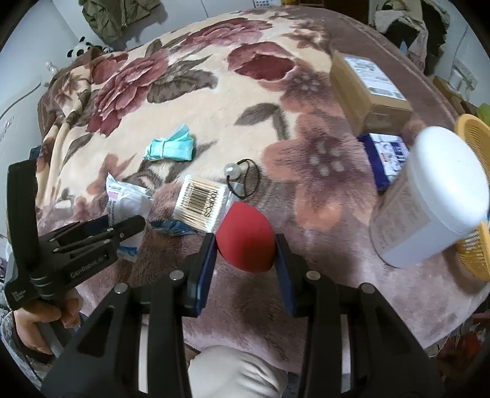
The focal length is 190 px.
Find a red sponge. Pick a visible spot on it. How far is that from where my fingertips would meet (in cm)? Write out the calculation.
Where the fingertips would meet: pixel (243, 247), depth: about 12.9 cm
Red sponge: pixel (245, 234), depth: about 11.0 cm
Forward = object depth - fingertip depth = 11.0 - 12.9 = -1.9 cm
Right of the fingertips: about 0.1 cm
Down from the fingertips: about -1.3 cm
Total distance = sqrt(forward^2 + right^2 + down^2) = sqrt((-1.9)^2 + 0.1^2 + (-1.3)^2) = 2.3 cm
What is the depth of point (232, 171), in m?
0.26
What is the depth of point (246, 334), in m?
0.18
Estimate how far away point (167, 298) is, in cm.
6.3
